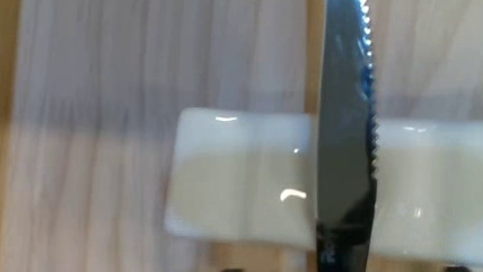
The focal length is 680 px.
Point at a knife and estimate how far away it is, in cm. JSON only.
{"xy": [347, 111], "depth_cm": 19.6}
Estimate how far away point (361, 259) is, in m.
0.207
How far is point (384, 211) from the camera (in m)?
0.204
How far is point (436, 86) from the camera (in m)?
0.220
